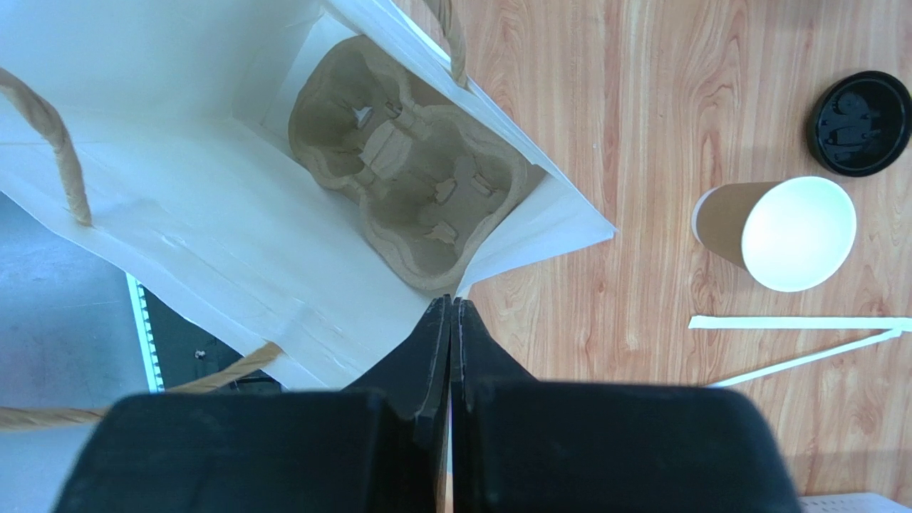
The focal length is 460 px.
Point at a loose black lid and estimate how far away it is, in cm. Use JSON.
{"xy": [862, 119], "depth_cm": 41.7}
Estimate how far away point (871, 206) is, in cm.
44.1
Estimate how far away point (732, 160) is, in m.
0.422
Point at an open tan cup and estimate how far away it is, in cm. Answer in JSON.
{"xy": [792, 229], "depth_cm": 34.3}
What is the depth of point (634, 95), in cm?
40.3
